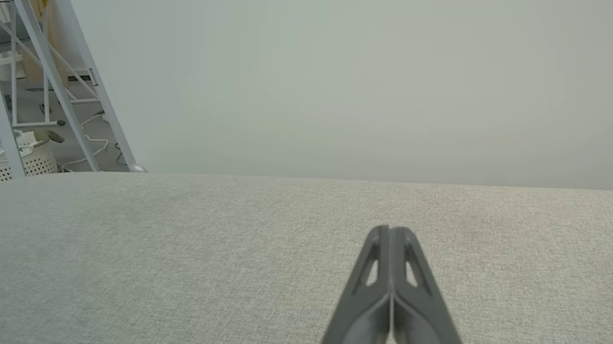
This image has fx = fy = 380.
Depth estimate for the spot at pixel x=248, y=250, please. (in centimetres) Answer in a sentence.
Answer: The spot at pixel x=248, y=250 appears at a camera distance of 35.3 centimetres.
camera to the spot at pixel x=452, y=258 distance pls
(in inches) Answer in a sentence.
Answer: The distance between the lens and the spot at pixel x=452, y=258 is 11.8 inches.
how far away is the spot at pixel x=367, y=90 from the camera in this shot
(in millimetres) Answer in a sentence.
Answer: The z-distance from the camera to the spot at pixel x=367, y=90 is 626 millimetres.
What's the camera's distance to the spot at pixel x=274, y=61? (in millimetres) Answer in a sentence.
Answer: The camera sees the spot at pixel x=274, y=61 at a depth of 672 millimetres.
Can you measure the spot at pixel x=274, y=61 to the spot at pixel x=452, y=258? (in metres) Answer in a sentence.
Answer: The estimated distance from the spot at pixel x=452, y=258 to the spot at pixel x=274, y=61 is 0.485 metres.
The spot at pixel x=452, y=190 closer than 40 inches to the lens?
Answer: yes
